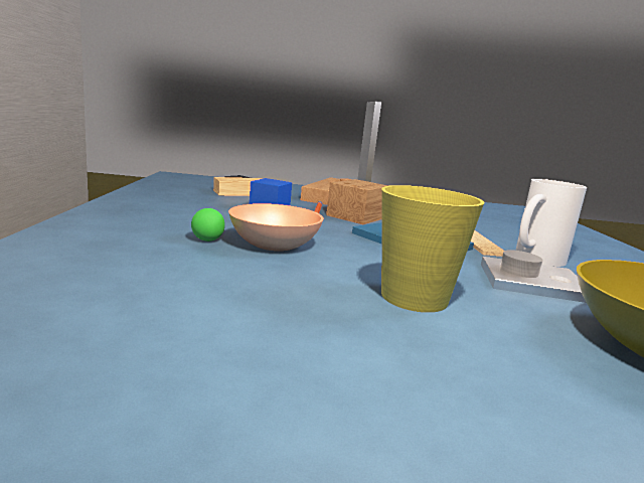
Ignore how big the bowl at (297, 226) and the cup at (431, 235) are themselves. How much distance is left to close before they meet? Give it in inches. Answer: approx. 4 in
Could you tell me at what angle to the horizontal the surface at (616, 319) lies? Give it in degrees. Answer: approx. 59 degrees
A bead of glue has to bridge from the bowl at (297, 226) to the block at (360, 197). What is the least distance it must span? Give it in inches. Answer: approx. 5 in
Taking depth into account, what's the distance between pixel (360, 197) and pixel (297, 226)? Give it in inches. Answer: approx. 9 in
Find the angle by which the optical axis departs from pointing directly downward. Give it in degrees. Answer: approx. 74 degrees
